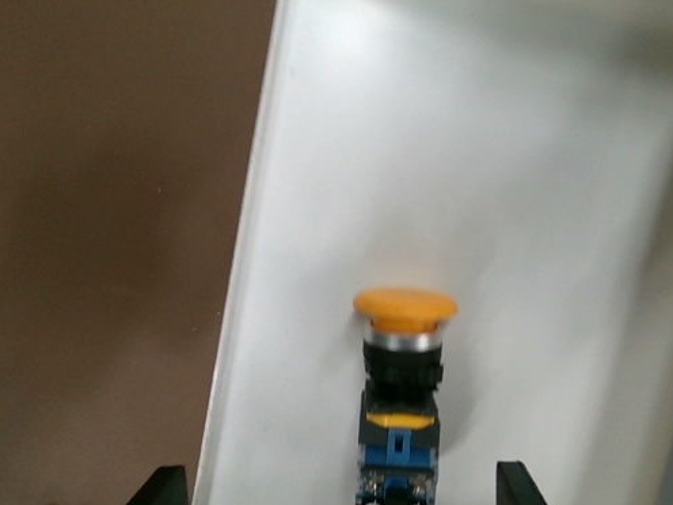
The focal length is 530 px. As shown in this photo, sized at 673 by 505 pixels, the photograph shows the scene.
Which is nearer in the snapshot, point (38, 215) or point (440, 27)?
point (440, 27)

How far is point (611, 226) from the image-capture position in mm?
208

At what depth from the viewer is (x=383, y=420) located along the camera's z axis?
197mm

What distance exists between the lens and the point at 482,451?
222 mm

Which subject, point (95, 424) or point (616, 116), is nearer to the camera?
point (616, 116)

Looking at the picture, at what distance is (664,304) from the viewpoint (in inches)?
8.12

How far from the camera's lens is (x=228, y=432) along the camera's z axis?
0.224 metres

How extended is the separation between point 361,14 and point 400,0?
16 mm

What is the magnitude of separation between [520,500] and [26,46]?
475 mm

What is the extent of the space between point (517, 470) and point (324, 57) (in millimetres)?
162

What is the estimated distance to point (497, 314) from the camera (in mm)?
216

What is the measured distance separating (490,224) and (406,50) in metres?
0.076

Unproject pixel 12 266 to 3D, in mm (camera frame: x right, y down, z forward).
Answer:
(-267, 13, 453)

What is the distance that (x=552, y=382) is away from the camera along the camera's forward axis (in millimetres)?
218

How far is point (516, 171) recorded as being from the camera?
8.18 inches

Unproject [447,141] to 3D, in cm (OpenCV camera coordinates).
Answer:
(4.4, -4.4, 20.8)

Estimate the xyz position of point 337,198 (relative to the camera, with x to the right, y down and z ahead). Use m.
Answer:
(0.001, -0.021, 0.213)

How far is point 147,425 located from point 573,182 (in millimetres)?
403

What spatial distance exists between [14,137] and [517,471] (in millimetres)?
457

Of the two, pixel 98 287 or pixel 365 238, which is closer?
pixel 365 238

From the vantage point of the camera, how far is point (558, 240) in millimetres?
210

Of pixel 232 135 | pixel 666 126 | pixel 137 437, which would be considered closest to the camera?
pixel 666 126

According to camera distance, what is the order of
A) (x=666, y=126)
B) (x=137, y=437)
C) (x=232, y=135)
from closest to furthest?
(x=666, y=126) < (x=232, y=135) < (x=137, y=437)
